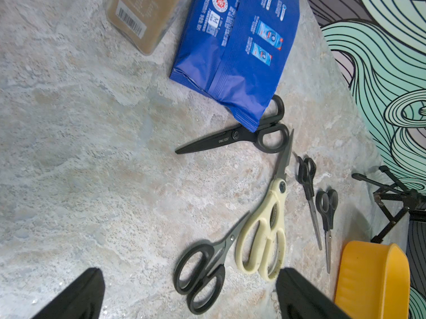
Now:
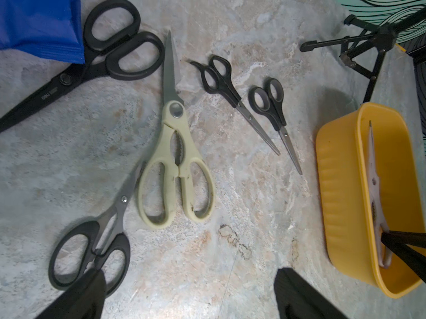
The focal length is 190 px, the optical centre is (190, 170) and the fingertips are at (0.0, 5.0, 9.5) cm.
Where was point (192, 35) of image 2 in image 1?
[300, 136]
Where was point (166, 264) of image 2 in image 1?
[234, 304]
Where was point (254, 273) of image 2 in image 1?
out of view
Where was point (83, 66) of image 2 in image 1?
[245, 130]
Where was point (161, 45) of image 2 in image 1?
[287, 137]
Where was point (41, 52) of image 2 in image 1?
[235, 114]
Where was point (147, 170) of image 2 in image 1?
[253, 223]
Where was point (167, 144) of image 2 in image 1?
[270, 210]
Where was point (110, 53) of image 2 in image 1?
[262, 130]
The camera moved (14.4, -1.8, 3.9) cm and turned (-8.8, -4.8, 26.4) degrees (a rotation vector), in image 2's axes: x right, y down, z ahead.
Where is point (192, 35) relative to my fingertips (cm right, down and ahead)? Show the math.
Same point in image 1: (300, 136)
Lens distortion: small
Corrected for the turn = (300, 136) rotated by (8.8, 4.8, -26.4) degrees = (292, 48)
Shift in x = 292 - 192 = 100 px
Pixels from centre = 292 - 190 = 102 px
Depth = (focal length × move right - pixels from centre × move ahead) / shift = (190 × 14.4 - 102 × 3.9) / 100 = (2736 - 397.8) / 100 = 2338.2 / 100 = 23.4 cm
Right of the camera ≈ 0.3 cm
Down from the camera ≈ -15.6 cm
From the fingertips = (right, down, depth) - fingertips = (0.3, -15.6, 23.4) - (0.0, 5.0, 9.5) = (0.3, -20.6, 13.9) cm
Would closing now pinch that exact spot? no
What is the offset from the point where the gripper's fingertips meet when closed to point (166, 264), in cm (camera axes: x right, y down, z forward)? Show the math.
Same point in image 1: (234, 304)
Lens distortion: small
Corrected for the turn = (234, 304) rotated by (8.8, 4.8, -26.4) degrees = (293, 235)
Shift in x = 293 - 166 = 127 px
Pixels from centre = 293 - 190 = 103 px
Depth = (focal length × move right - pixels from centre × move ahead) / shift = (190 × 14.4 - 103 × 3.9) / 127 = (2736 - 401.7) / 127 = 2334.3 / 127 = 18.4 cm
Right of the camera ≈ -2.3 cm
Down from the camera ≈ 8.5 cm
From the fingertips = (right, down, depth) - fingertips = (-2.3, 8.5, 18.4) - (0.0, 5.0, 9.5) = (-2.3, 3.5, 8.9) cm
Would closing now pinch that exact spot? no
